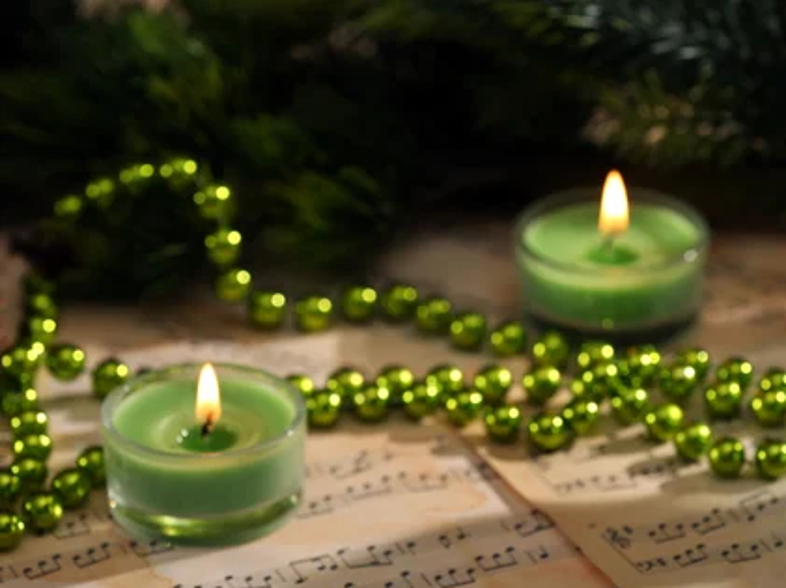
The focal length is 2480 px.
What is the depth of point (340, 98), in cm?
64.2
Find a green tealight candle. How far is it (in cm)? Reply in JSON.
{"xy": [204, 454], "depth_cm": 51.3}
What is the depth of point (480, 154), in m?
0.68
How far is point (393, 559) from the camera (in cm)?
52.6
